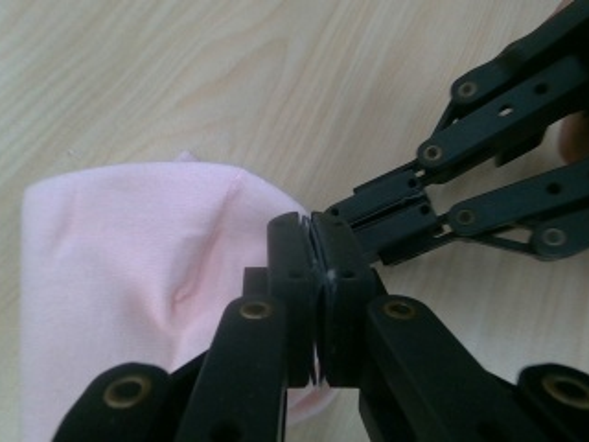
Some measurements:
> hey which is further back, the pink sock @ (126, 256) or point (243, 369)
the pink sock @ (126, 256)
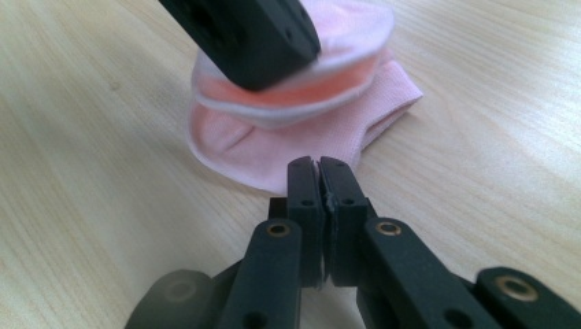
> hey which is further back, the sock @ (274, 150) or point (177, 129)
point (177, 129)
